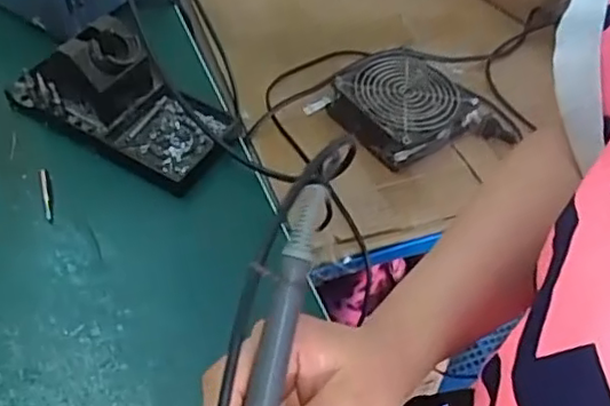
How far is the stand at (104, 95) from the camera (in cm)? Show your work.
Endpoints: (52, 51), (196, 180)
Physical size ≈ 13.4 cm
Size in pixels = √((196 − 52)² + (180 − 51)²) = 193 px
Focal length ≈ 690 px
Distance from the camera = focal length × physical size / size in pixels = 690 × 13.4 / 193 = 47.9 cm
